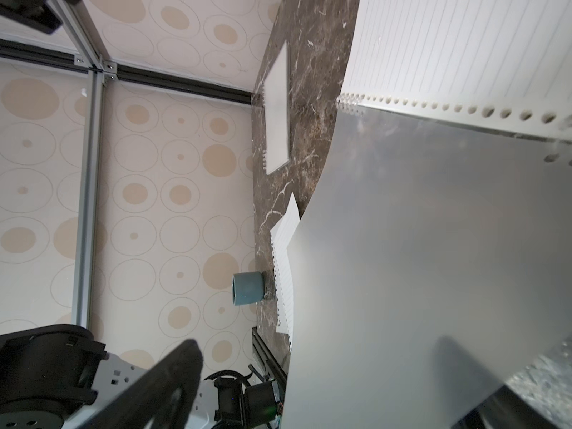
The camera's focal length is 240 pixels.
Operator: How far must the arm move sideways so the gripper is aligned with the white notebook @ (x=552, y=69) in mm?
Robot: right 107
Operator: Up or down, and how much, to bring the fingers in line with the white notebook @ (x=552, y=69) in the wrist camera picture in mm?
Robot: up 94
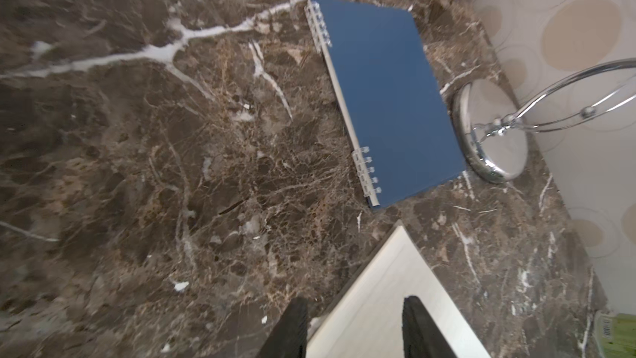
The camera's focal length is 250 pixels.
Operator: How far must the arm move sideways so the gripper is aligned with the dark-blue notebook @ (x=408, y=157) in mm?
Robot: right 57
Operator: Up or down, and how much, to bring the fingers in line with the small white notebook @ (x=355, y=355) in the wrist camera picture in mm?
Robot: down 124
